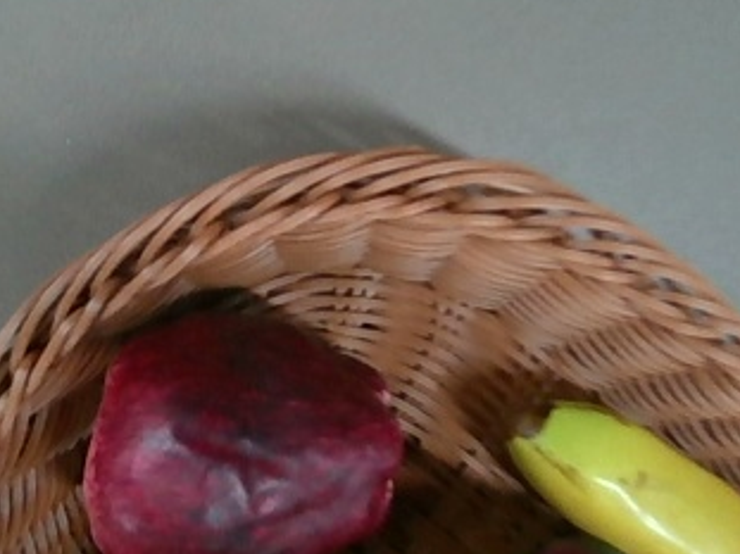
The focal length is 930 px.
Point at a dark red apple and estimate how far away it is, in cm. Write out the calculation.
Location: (243, 450)
Edges: (89, 449), (403, 449)
Size in the image = 403 − 89 = 314 px
True size ≈ 7.7 cm
Depth = focal length × true size ÷ size in the image = 930 × 7.7 ÷ 314 = 22.8 cm
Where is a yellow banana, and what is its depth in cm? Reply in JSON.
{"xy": [624, 486], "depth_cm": 26.4}
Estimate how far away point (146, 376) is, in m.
0.222
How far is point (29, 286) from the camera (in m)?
0.283
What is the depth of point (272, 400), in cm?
22.1
